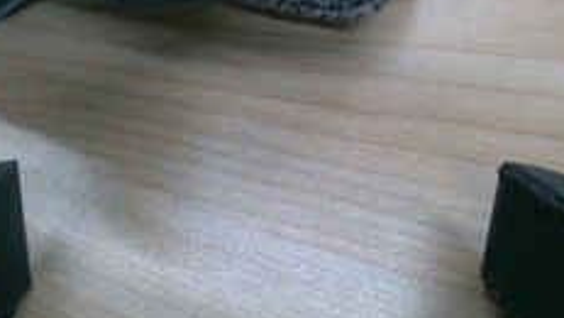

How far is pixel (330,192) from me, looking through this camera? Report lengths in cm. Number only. 10.9
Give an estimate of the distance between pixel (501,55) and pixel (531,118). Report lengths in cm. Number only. 1.8
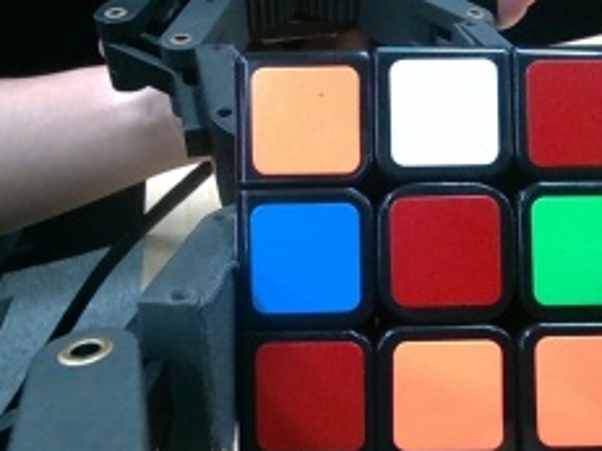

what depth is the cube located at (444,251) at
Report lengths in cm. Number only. 8.4
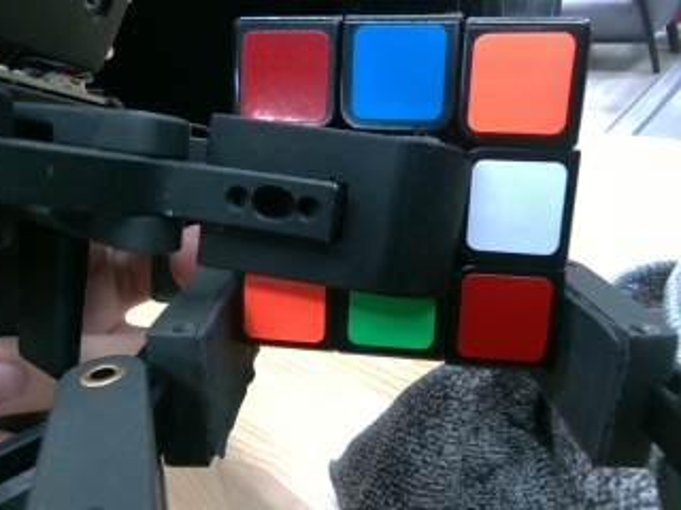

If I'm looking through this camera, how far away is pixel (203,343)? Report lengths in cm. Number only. 7.2
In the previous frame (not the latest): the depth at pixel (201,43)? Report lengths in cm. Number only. 13.7
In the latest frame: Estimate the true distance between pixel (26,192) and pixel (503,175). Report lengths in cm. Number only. 8.4
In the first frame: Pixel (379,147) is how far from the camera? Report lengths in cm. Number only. 11.5
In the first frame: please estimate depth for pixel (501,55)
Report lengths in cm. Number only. 13.1
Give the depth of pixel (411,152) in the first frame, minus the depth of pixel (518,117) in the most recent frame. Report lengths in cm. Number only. 4.1
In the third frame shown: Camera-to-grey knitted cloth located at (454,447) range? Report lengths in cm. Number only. 14.0
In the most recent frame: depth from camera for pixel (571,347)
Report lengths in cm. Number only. 7.9
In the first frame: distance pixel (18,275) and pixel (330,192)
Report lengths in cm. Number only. 6.1
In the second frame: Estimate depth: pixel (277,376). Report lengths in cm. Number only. 8.9
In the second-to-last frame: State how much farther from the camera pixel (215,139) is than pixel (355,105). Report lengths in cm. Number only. 3.9
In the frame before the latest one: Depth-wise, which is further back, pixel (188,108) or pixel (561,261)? pixel (188,108)
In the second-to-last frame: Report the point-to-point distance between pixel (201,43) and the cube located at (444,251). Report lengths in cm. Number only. 8.4
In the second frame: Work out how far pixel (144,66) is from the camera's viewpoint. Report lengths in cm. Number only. 14.5
